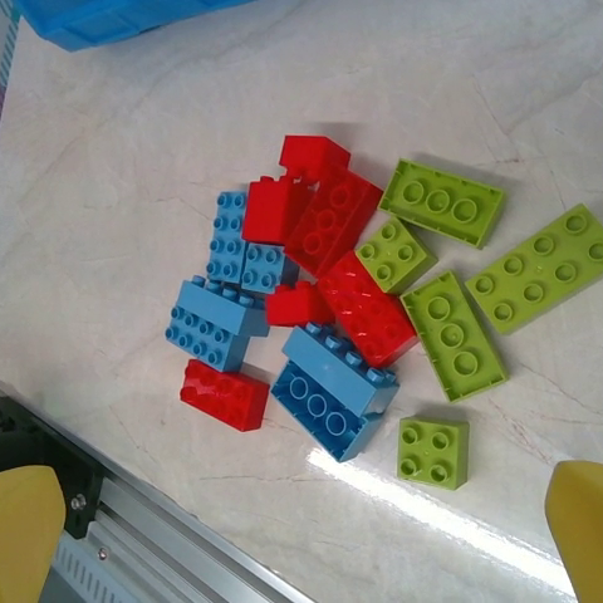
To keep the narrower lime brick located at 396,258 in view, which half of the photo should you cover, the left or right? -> left
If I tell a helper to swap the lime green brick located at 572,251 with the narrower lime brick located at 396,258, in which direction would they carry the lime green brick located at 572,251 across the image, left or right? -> left
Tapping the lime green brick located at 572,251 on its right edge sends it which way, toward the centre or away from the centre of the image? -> toward the centre
